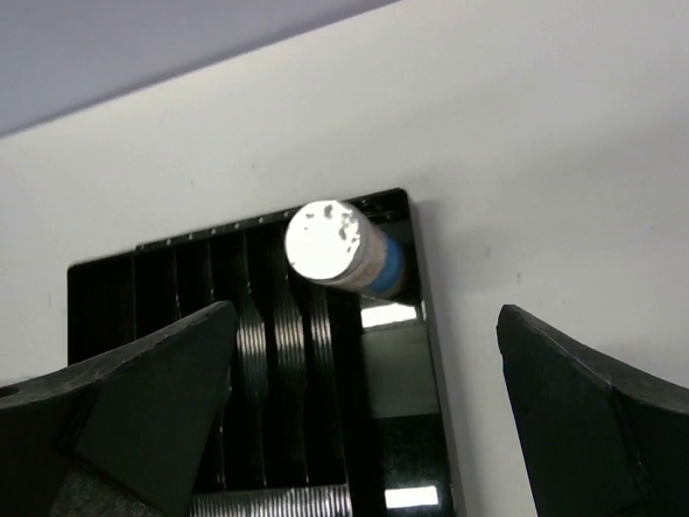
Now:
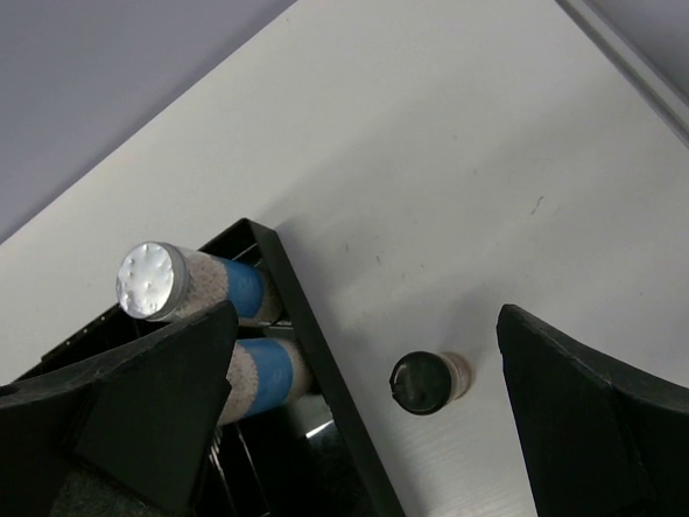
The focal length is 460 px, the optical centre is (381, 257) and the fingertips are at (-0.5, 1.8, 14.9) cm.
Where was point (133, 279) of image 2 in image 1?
[307, 233]
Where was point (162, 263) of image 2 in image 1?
[345, 228]
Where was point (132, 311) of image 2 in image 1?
[300, 268]
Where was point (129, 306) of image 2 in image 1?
[298, 261]
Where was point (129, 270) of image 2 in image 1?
[305, 223]
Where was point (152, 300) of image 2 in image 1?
[326, 263]
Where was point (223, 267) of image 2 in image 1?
[385, 241]
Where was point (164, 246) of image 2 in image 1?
[354, 212]
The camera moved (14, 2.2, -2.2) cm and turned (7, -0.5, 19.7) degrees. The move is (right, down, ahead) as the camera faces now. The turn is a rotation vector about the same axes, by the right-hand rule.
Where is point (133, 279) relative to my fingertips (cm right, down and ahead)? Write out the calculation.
Match in image 1: (307, 233)
Lens distortion: small
Corrected for the turn = (307, 233) rotated by (-7, 0.5, -19.7) degrees = (317, 314)
Parallax in x = 317 − 133 = 184 px
Pixels from centre = 317 − 381 = -64 px
Depth = (focal length × move right − pixels from centre × move ahead) ÷ parallax = (460 × 14 − (-64) × (-2.2)) ÷ 184 = (6440 − 140.8) ÷ 184 = 6299.2 ÷ 184 = 34.2 cm
Right of the camera ≈ -18.6 cm
Down from the camera ≈ 1.6 cm
From the fingertips = (right, down, depth) − fingertips = (-18.6, 1.6, 34.2) − (-0.5, 1.8, 14.9) = (-18.1, -0.2, 19.3) cm
Would closing now pinch that exact spot? no
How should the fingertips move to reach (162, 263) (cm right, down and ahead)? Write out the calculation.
Match in image 1: (345, 228)
Lens distortion: small
Corrected for the turn = (345, 228) rotated by (-7, 0.5, -19.7) degrees = (351, 296)
Parallax in x = 351 − 162 = 189 px
Pixels from centre = 351 − 381 = -30 px
Depth = (focal length × move right − pixels from centre × move ahead) ÷ parallax = (460 × 14 − (-30) × (-2.2)) ÷ 189 = (6440 − 66) ÷ 189 = 6374 ÷ 189 = 33.7 cm
Right of the camera ≈ -16.2 cm
Down from the camera ≈ 0.4 cm
From the fingertips = (right, down, depth) − fingertips = (-16.2, 0.4, 33.7) − (-0.5, 1.8, 14.9) = (-15.7, -1.4, 18.8) cm
Would closing now pinch that exact spot? no
